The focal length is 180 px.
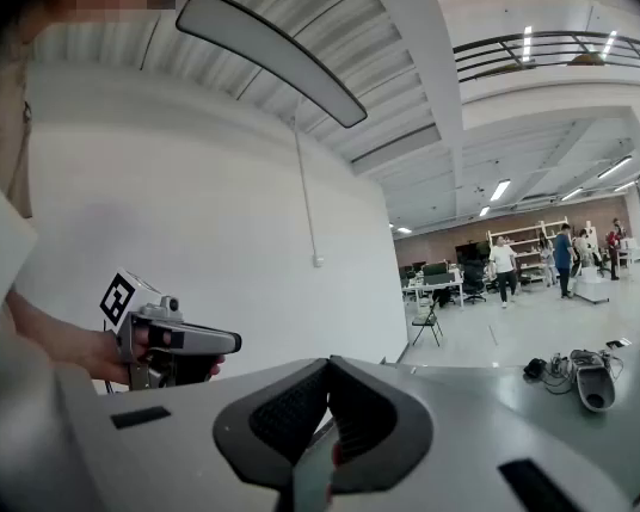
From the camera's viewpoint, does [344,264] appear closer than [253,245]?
No

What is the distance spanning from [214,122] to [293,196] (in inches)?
29.20

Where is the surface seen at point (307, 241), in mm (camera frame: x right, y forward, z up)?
(-95, 1360, 109)

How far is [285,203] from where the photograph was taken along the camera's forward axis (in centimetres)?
127.7

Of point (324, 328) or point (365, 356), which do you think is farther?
point (365, 356)

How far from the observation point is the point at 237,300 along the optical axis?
2.898ft

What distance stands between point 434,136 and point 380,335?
2.36 metres

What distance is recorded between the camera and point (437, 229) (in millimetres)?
4764

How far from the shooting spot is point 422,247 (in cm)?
517.6

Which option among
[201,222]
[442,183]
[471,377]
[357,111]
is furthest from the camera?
[442,183]

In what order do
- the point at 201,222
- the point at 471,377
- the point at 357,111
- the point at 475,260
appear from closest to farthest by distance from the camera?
the point at 201,222
the point at 357,111
the point at 471,377
the point at 475,260

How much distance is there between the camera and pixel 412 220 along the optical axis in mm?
4905

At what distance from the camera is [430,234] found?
16.566 feet

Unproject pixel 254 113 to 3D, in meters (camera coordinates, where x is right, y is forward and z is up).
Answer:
(-0.516, 1.184, 1.108)

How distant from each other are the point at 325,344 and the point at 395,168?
2.63m

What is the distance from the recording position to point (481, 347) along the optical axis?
1.91m

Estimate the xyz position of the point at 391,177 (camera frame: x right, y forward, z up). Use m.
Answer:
(1.161, 2.756, 1.331)

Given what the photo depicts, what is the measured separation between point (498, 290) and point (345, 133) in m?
6.45

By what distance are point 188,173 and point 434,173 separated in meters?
3.37

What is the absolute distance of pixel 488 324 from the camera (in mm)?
2522

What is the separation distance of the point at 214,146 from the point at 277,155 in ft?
1.63

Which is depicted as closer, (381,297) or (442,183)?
(381,297)

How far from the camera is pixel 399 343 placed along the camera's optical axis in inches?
93.94
